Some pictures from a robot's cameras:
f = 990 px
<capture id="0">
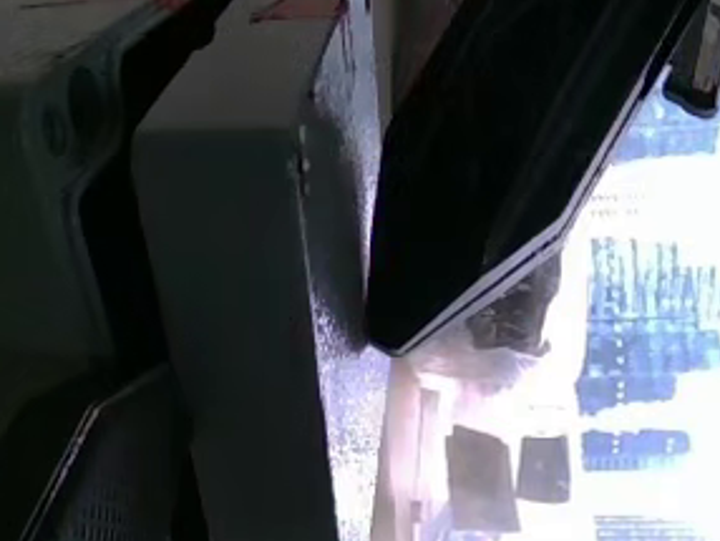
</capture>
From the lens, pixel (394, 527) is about 50.0 centimetres away.
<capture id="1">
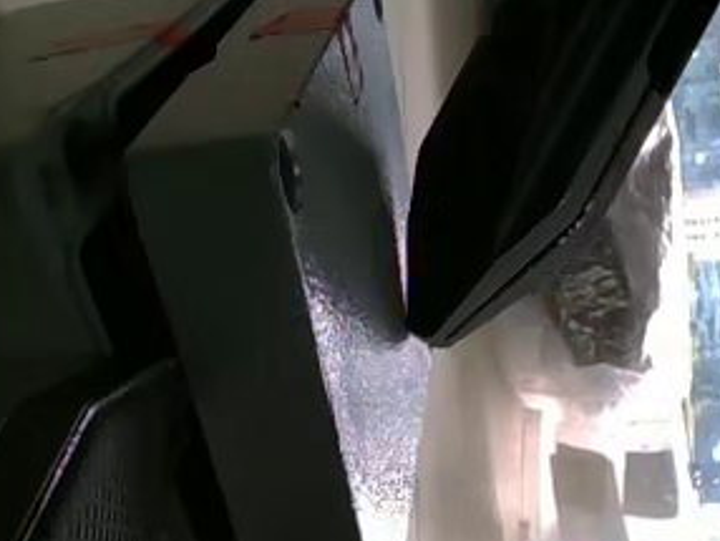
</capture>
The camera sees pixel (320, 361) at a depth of 9.6 centimetres.
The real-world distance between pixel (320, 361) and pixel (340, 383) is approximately 0.8 centimetres.
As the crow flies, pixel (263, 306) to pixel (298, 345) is 0.5 centimetres.
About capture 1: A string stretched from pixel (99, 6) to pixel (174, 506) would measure 6.9 centimetres.
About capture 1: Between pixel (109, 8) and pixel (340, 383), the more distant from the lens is pixel (109, 8).
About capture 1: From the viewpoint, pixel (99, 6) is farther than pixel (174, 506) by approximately 3.0 centimetres.
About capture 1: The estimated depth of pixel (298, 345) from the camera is 9.5 centimetres.
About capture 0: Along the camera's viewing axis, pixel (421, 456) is 53.0 centimetres out.
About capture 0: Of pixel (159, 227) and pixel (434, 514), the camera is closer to pixel (159, 227).
